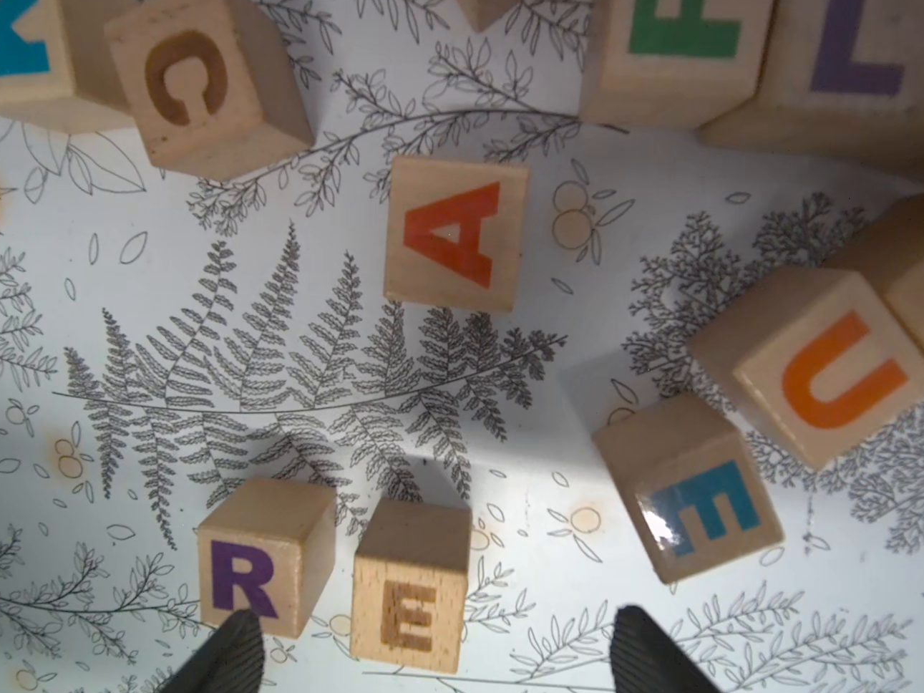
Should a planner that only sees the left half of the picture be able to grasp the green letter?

No.

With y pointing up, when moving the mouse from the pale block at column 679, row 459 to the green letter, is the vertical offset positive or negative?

Positive.

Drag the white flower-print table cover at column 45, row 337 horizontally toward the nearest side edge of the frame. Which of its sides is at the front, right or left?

Left.

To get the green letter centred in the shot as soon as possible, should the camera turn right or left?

Right.

